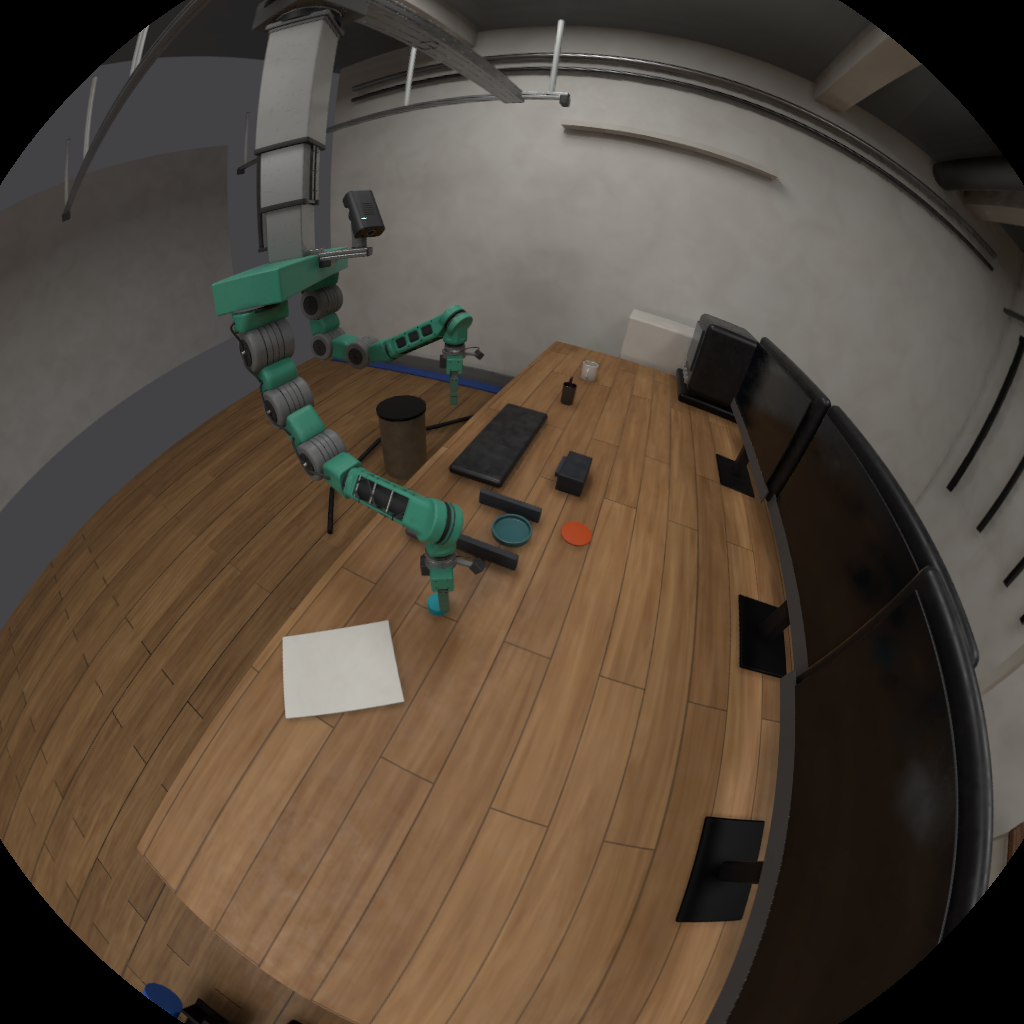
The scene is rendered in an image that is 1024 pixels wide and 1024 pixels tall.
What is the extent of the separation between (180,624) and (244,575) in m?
0.501

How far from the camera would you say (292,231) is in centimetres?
62.5

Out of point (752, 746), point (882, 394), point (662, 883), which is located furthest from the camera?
point (882, 394)

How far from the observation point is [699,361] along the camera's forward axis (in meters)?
1.801

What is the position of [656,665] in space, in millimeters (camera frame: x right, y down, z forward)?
(358, 380, 804)

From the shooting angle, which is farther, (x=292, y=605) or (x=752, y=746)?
(x=292, y=605)

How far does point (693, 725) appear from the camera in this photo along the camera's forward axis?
0.687m

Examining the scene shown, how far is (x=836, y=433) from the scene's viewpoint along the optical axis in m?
0.693

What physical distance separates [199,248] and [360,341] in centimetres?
623.1

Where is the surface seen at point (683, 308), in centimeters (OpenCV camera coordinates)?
(138.1, -163.8, 241.1)

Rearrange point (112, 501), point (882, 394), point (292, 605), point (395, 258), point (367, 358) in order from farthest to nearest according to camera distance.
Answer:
point (395, 258)
point (882, 394)
point (112, 501)
point (292, 605)
point (367, 358)

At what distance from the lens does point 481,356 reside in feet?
3.489

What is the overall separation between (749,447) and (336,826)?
177.8cm

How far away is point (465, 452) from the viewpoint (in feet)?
4.222

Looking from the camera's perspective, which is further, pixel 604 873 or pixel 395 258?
pixel 395 258

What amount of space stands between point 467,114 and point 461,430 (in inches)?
120.88

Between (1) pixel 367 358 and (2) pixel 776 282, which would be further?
(2) pixel 776 282

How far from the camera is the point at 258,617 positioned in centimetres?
149.8

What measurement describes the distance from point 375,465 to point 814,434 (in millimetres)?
2474

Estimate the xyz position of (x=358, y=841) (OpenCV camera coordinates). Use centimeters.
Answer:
(-29.2, 62.8, 45.2)

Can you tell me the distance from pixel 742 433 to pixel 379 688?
166.4 cm

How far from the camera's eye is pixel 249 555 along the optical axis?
5.745 ft

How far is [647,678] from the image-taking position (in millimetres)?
778
